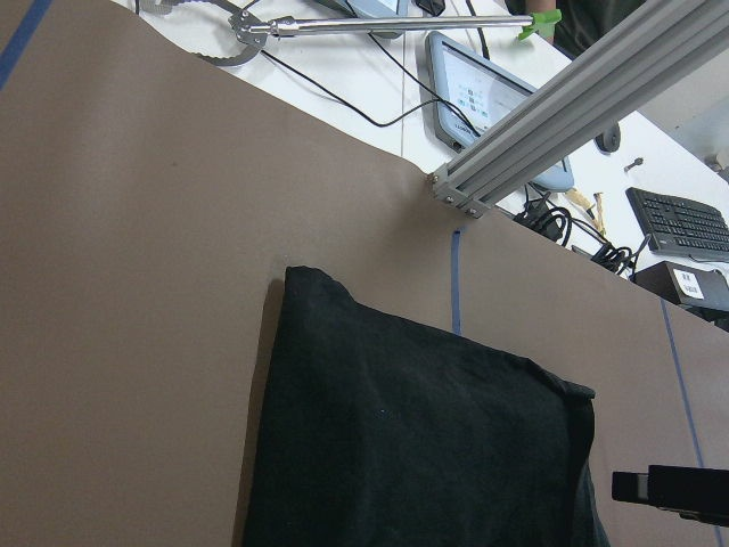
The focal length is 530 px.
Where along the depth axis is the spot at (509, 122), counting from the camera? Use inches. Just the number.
18.8

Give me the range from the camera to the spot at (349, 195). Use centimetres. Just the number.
48.6

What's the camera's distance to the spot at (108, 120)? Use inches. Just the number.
14.9

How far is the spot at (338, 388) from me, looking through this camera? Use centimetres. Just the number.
37.9

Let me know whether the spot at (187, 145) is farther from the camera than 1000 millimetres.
Nope.

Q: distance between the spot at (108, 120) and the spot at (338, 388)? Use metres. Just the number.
0.252

